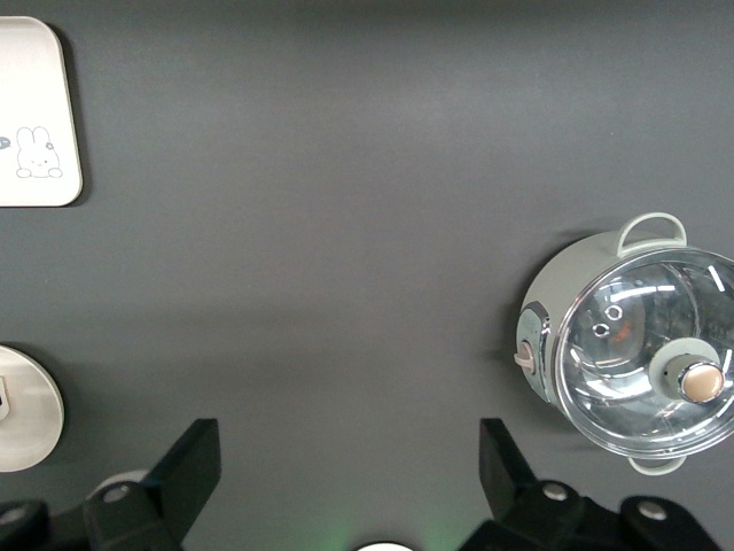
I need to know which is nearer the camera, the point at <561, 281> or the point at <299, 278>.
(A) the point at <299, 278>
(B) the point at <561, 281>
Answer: B
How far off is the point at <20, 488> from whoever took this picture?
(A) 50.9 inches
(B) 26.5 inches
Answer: B
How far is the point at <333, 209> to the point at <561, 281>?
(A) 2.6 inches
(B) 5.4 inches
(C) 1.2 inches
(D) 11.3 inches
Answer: D
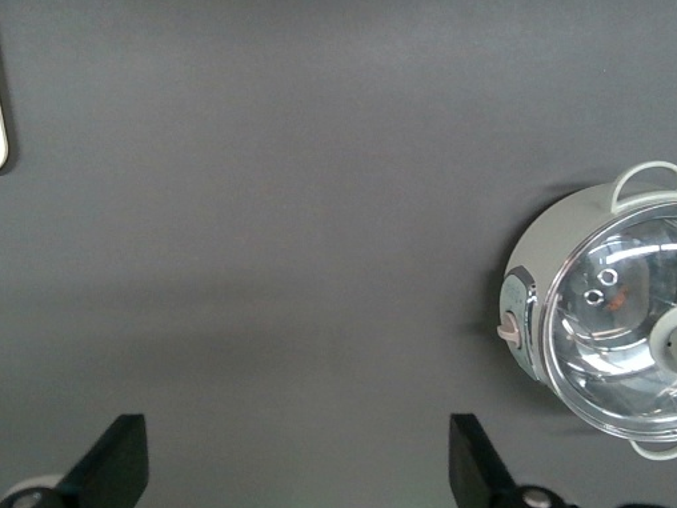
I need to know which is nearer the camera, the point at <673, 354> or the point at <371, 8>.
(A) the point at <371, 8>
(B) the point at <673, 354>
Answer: B
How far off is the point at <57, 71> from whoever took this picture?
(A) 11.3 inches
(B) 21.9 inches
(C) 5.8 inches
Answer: B
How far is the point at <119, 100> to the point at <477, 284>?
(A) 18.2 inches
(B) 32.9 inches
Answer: A
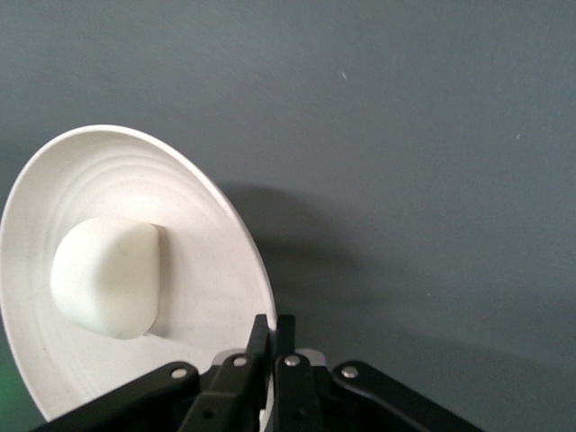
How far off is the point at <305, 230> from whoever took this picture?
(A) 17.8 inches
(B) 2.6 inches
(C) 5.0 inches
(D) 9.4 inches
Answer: D
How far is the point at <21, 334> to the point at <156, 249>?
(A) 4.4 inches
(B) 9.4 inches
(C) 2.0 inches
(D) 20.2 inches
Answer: A
